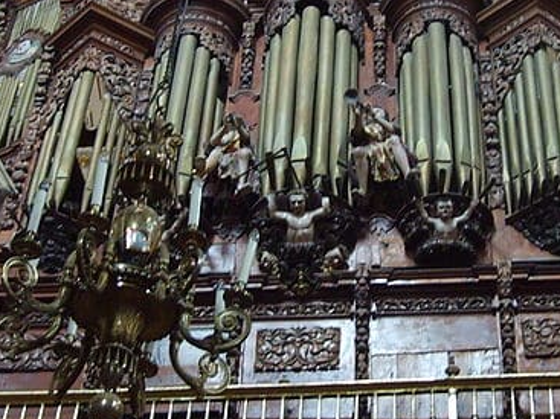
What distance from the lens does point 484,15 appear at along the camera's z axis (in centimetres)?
1143

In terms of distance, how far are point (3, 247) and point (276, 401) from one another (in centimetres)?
263

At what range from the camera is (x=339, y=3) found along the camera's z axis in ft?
38.0

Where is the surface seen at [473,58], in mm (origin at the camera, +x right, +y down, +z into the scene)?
(1604, -1249, 11162)

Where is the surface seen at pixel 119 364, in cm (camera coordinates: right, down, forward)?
(-76, 74, 654)

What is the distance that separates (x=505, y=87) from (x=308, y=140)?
68.9 inches

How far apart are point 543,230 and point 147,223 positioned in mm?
4119

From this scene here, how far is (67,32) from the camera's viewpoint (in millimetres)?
11922

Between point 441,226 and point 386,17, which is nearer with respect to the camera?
point 441,226

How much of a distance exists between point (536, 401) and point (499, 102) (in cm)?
298

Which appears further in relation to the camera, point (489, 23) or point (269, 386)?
point (489, 23)

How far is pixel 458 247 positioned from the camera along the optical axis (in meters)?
9.67

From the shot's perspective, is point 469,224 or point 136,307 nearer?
point 136,307

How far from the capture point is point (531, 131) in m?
10.3

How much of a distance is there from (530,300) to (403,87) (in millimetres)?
2254

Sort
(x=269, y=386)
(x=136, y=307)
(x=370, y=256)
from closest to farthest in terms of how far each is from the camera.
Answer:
(x=136, y=307) → (x=269, y=386) → (x=370, y=256)

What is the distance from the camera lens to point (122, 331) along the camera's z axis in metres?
6.53

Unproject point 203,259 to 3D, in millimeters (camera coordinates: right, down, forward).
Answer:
(-554, 365, 9960)

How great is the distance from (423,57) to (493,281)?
227 cm

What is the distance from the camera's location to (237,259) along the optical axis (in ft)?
33.2

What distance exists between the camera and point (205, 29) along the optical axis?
11.7 metres

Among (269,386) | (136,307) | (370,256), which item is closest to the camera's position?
(136,307)

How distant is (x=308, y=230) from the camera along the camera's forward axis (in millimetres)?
9731
